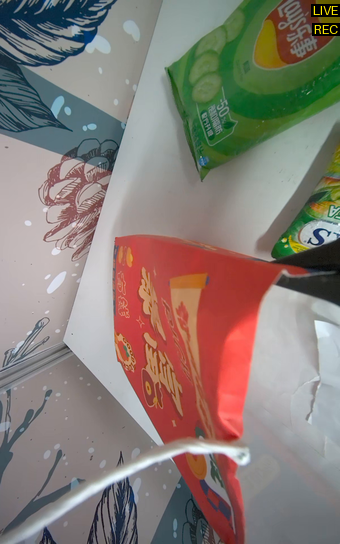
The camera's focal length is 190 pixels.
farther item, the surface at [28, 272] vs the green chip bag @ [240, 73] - the surface at [28, 272]
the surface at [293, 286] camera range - 7.5 cm
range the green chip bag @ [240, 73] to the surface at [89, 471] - 75.0 cm
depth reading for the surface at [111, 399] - 56.9 cm
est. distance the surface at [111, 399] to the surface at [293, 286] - 65.3 cm
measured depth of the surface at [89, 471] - 43.0 cm
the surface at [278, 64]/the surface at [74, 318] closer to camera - the surface at [278, 64]
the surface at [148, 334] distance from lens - 20.2 cm
